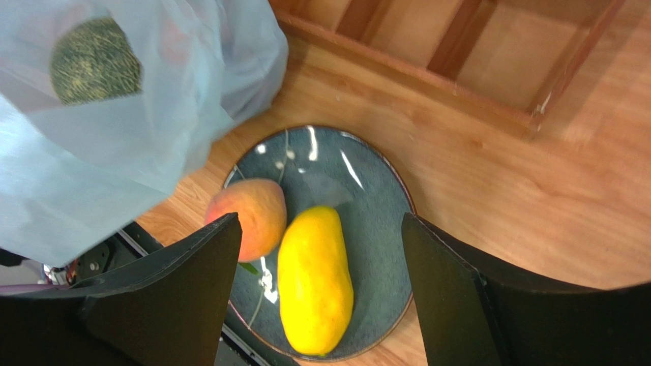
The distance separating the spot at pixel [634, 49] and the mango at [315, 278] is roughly 0.278 meters.
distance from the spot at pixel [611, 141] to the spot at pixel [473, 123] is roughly 0.090 meters
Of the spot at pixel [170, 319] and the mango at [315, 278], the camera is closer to the spot at pixel [170, 319].
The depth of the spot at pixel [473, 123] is 0.265 meters.
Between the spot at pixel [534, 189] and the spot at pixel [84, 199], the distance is 0.309 meters.
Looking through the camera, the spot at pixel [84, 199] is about 0.197 meters away.
